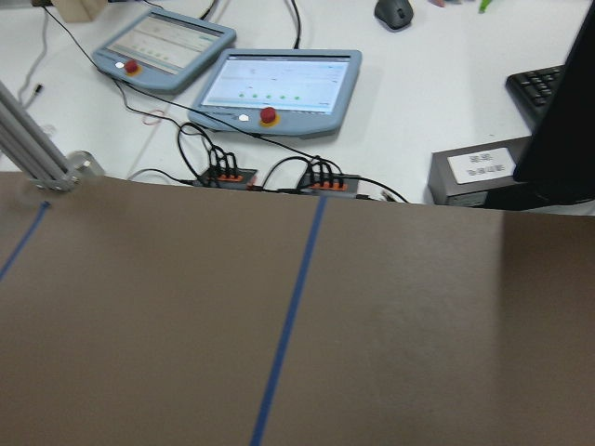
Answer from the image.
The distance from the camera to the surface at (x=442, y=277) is 0.468m.
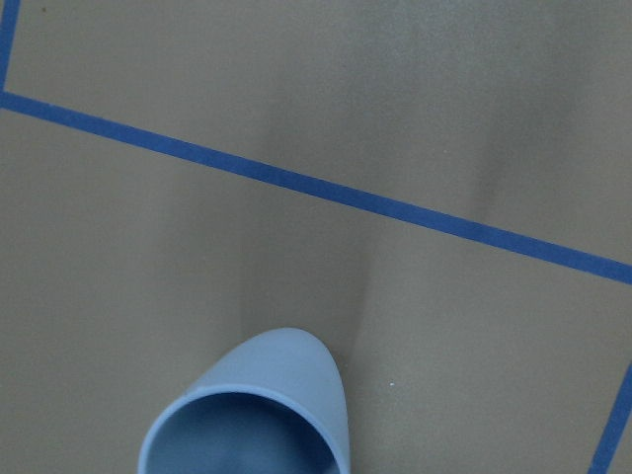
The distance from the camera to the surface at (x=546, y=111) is 0.240m.
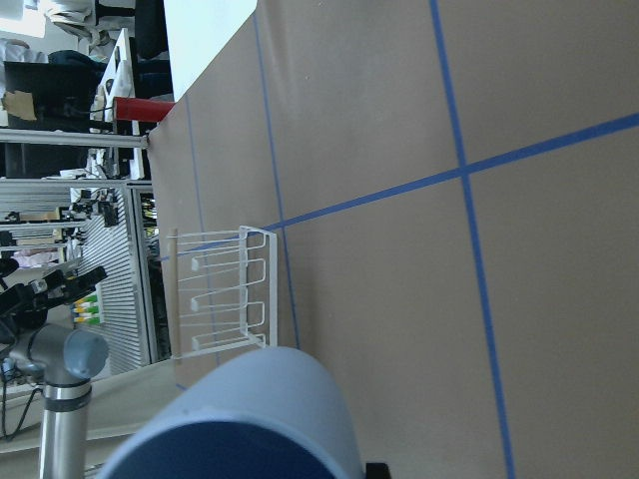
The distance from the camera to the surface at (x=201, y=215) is 1.155m.
